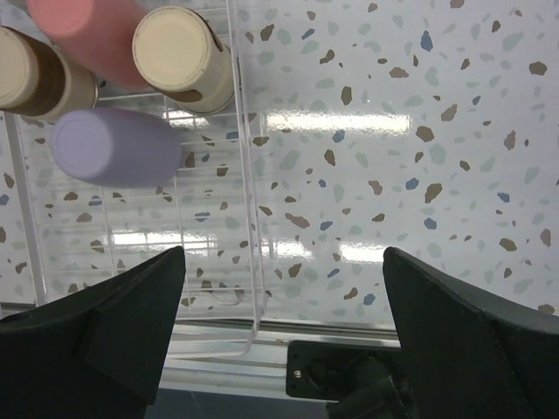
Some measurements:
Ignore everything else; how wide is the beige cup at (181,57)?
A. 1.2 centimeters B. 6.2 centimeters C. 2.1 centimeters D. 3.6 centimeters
B
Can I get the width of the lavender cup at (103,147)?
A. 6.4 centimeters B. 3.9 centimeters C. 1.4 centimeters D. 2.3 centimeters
A
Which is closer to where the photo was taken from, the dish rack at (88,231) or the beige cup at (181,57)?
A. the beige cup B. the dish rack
A
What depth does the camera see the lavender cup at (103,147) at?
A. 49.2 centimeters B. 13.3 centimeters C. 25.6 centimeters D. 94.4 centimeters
C
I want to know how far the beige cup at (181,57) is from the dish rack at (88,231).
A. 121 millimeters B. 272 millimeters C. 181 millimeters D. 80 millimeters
B
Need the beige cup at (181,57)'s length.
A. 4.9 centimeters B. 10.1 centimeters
B
